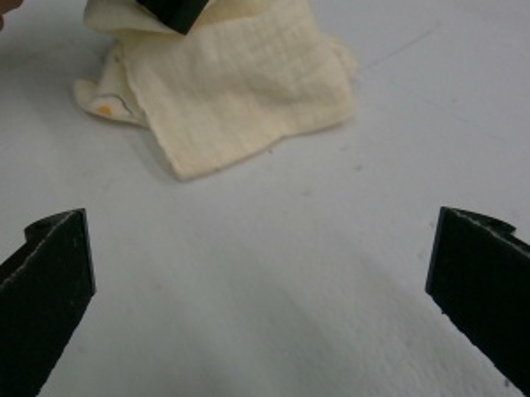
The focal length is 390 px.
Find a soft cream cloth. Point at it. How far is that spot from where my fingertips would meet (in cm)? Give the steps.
Where the fingertips would meet: at (248, 233), depth ≈ 11.2 cm
Soft cream cloth: at (235, 85), depth ≈ 19.8 cm
Ahead = object depth - fingertip depth = 19.8 - 11.2 = 8.6 cm
Right of the fingertips ≈ 0.0 cm
Down from the fingertips ≈ -7.2 cm
Straight-line distance = √(ahead² + right² + down²) = √(8.6² + 0.0² + (-7.2)²) = 11.2 cm
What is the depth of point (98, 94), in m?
0.216
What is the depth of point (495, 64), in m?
0.248
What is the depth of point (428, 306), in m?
0.143
